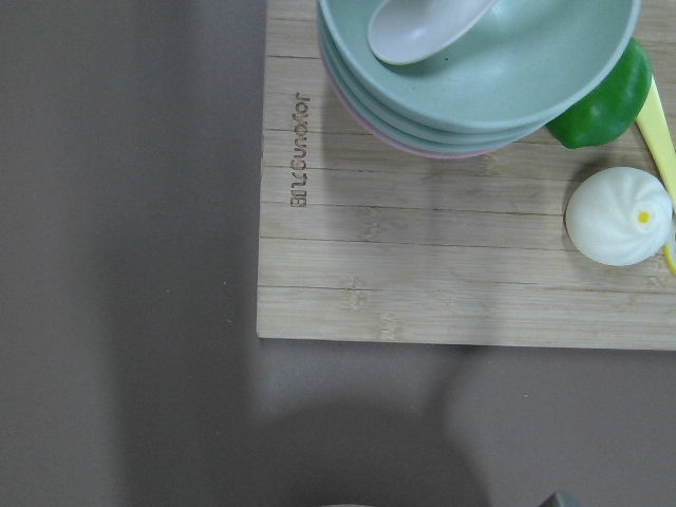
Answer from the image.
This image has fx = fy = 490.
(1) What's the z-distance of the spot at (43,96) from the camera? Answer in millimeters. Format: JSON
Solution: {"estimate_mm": 315}
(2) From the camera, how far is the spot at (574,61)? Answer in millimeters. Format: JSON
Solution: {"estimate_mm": 220}
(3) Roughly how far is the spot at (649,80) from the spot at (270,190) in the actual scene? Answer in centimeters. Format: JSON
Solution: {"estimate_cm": 22.5}
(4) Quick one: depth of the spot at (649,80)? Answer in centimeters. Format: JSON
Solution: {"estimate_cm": 27.0}
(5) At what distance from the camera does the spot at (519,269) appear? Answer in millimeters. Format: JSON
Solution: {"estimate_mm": 315}
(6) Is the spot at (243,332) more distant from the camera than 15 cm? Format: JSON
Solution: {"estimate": true}
